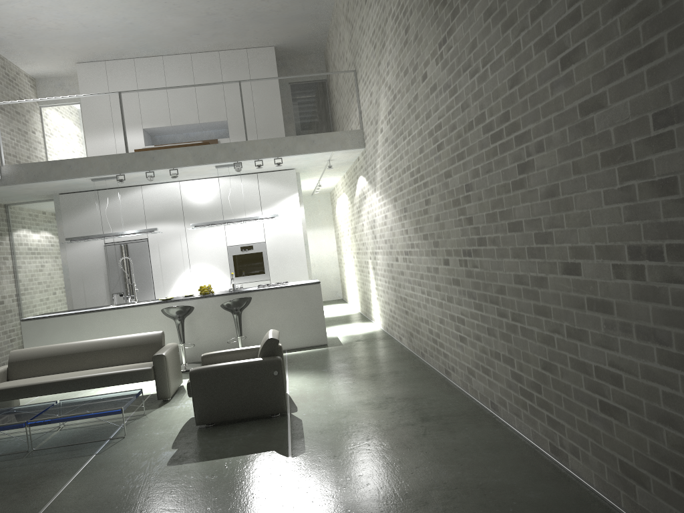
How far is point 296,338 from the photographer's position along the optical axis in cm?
900

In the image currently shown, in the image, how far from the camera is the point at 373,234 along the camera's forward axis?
32.2 feet

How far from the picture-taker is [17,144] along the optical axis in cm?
1187

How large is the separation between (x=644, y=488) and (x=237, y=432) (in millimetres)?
3298

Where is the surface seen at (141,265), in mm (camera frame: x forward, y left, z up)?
(10584, 3574, -161)

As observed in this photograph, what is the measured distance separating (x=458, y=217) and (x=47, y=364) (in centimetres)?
512

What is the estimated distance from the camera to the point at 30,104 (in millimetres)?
12764

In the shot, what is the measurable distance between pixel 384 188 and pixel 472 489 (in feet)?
17.7

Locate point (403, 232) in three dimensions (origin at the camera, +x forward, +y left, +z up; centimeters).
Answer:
(735, -77, 29)

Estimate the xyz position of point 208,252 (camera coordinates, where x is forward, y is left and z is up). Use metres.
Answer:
(10.74, 2.42, 0.08)

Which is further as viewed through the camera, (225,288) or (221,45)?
(221,45)

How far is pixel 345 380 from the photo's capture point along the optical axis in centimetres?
653

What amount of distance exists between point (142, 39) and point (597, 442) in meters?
11.4

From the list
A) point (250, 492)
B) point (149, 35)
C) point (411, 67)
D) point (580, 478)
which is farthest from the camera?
point (149, 35)

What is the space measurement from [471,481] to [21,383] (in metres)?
5.13

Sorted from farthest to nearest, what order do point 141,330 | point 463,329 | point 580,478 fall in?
point 141,330 > point 463,329 > point 580,478

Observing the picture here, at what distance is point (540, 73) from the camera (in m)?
3.25

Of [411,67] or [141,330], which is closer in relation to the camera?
[411,67]

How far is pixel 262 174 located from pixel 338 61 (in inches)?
107

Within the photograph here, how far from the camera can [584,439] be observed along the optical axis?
3.26 metres

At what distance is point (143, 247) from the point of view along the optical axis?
10.6 meters

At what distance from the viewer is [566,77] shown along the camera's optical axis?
2.97 metres

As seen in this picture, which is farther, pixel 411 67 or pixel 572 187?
pixel 411 67
